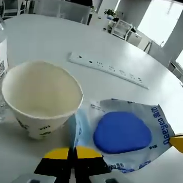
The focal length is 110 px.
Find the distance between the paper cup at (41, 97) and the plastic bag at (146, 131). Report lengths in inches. approximately 7.7 inches
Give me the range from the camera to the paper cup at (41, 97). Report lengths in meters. approximately 0.125 meters
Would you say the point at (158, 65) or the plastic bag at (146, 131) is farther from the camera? the point at (158, 65)
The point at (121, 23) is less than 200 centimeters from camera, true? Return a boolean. false
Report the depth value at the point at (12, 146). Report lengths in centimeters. approximately 9.9 centimeters
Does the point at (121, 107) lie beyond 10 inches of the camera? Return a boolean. false
